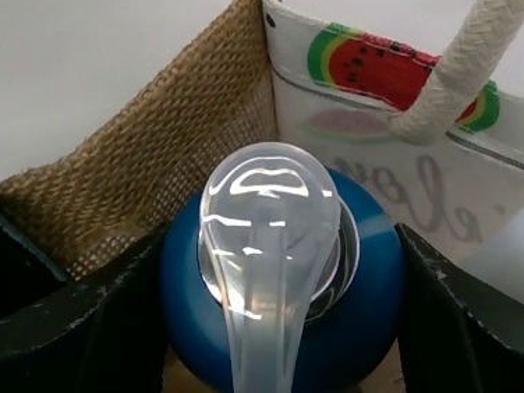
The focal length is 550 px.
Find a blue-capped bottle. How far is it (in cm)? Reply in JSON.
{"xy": [284, 257], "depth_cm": 8.9}
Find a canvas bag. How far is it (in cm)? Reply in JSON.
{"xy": [126, 180], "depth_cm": 12.6}
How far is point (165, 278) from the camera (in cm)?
11.4
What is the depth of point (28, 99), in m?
0.294
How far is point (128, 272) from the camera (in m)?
0.106
